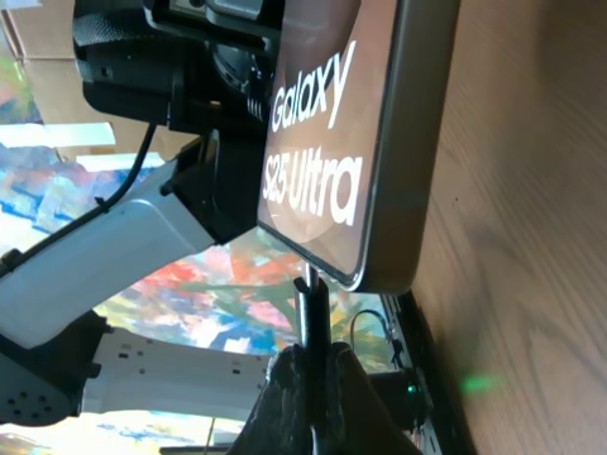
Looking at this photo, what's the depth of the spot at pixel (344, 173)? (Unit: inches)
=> 2.4 inches.
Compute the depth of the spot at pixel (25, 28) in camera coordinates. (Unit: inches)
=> 27.2 inches.
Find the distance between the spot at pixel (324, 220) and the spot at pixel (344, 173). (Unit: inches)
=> 0.4 inches.
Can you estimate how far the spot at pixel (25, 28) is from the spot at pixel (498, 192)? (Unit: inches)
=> 31.1 inches.
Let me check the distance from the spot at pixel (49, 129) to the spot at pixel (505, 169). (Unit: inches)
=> 33.7 inches.
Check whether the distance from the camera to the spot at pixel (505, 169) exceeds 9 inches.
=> Yes.
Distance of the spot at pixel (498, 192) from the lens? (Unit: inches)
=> 13.0 inches.
